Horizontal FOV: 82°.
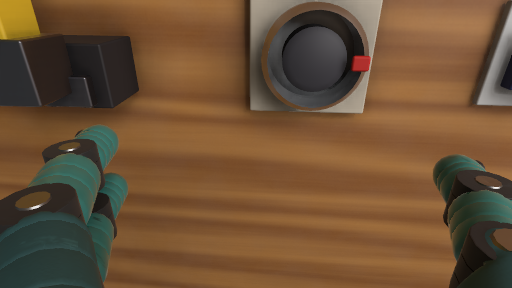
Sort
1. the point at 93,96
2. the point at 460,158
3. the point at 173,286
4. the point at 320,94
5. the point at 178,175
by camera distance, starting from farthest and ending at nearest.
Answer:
1. the point at 173,286
2. the point at 178,175
3. the point at 320,94
4. the point at 93,96
5. the point at 460,158

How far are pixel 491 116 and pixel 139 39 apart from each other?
352 mm

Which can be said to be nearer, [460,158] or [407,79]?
[460,158]

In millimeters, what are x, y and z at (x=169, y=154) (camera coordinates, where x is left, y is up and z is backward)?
(99, -12, -337)

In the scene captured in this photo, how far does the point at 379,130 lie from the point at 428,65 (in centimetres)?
7.5

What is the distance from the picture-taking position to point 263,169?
1.108 ft

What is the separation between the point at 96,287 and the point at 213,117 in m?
0.265

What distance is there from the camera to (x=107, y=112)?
319 mm

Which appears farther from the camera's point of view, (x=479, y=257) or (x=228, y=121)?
(x=228, y=121)

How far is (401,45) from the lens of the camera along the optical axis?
10.59 inches

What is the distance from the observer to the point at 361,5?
0.244 meters

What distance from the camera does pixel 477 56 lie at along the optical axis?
0.269 m

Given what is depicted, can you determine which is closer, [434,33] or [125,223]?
[434,33]

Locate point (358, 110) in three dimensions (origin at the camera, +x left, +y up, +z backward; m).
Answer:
(-0.099, 0.032, -0.285)

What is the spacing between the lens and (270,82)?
245mm

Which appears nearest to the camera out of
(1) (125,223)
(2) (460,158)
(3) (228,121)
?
(2) (460,158)

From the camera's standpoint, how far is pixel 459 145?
30.9 cm

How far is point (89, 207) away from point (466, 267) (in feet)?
0.331

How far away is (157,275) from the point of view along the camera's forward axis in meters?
0.430

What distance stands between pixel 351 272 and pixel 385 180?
150 millimetres

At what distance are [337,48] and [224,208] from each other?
0.755 ft

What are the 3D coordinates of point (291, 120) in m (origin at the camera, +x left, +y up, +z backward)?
(-0.037, 0.025, -0.309)

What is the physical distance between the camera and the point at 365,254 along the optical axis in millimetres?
385
